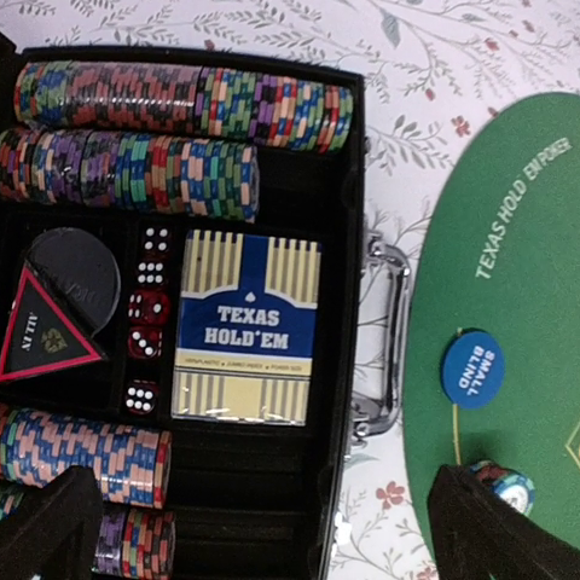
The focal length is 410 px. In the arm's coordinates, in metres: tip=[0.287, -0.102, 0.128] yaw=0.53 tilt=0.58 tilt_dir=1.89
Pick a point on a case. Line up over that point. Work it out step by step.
Case: pixel (255, 488)
Spot straight below the gripper: (237, 417)
Offset right in the image ≈ 0.010 m
Offset up in the image ≈ -0.044 m
Image right, in the arm's axes = (cos(yaw), sin(yaw)) = (cos(0.53), sin(0.53)) = (0.863, 0.506)
Image up, in the arm's axes = (-sin(yaw), cos(yaw)) = (-0.506, 0.863)
Move = offset right * image right + offset up * image up = 0.010 * (0.863, 0.506) + (-0.044) * (-0.506, 0.863) = (0.031, -0.033) m
Goal = tip + move = (0.287, -0.102) + (0.031, -0.033) = (0.318, -0.135) m
Distance to move = sqrt(0.031^2 + (-0.033)^2) = 0.045 m
Already lined up (within 0.02 m)? 0.045 >= 0.02, so no
